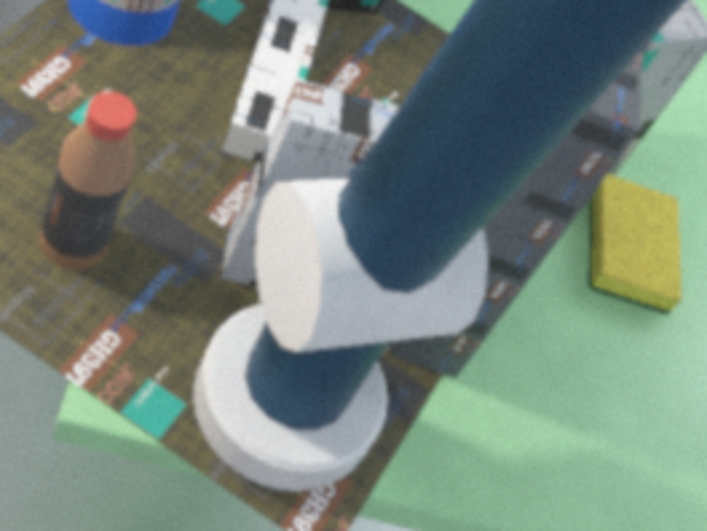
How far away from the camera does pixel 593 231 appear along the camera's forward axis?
1119mm

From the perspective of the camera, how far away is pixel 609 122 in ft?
2.530

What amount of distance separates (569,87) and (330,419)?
372mm

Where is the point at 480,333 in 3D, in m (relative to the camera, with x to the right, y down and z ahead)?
(0.090, 0.048, 0.949)

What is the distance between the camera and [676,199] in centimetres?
115.2

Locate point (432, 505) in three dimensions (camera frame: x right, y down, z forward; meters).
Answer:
(0.055, 0.163, 0.931)

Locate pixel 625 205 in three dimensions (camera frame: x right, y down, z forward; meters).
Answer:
(0.232, -0.051, 1.127)

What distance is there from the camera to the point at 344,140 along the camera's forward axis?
33.58 inches

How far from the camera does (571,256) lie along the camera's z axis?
110.7cm

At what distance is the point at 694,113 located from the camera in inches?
49.93

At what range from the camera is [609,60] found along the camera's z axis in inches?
22.33

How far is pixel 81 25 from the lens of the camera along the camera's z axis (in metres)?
1.074

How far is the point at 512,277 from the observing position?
2.937ft
